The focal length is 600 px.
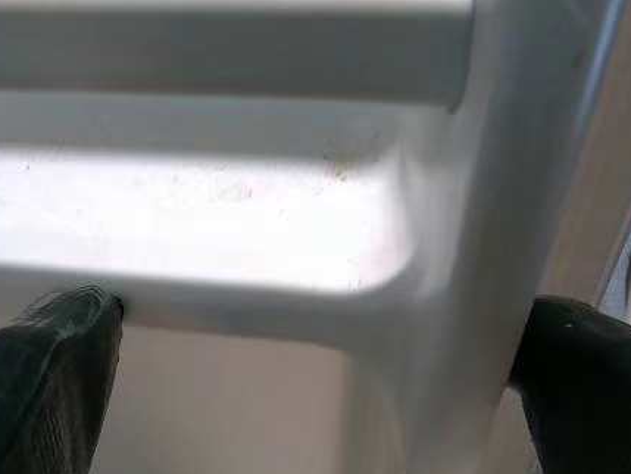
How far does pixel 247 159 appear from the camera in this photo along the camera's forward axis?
0.120 metres

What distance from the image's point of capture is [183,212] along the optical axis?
11.1 centimetres

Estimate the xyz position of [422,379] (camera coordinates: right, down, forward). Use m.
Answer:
(0.019, 0.025, 0.106)

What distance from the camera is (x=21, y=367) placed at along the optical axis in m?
0.065

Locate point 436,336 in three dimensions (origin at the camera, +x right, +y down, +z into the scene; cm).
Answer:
(1.9, 1.6, 9.6)

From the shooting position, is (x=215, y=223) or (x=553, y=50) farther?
(x=215, y=223)

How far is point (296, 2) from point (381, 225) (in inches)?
1.73

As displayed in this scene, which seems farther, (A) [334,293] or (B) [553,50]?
(A) [334,293]

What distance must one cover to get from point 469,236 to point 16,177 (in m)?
0.084

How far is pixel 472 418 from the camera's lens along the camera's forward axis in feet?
0.311

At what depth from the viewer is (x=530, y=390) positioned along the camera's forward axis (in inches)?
3.38

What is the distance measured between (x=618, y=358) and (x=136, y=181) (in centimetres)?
8.6

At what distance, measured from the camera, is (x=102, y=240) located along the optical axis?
0.106 metres

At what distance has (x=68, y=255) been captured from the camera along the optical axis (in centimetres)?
10.4

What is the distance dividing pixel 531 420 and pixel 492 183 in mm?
34

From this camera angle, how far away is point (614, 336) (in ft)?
0.271

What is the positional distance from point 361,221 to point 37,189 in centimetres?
6.1

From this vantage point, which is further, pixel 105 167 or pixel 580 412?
pixel 105 167

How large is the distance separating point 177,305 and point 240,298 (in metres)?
0.011

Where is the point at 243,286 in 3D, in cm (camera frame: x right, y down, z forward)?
(-1.3, 0.9, 10.5)

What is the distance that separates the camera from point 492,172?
0.083 metres
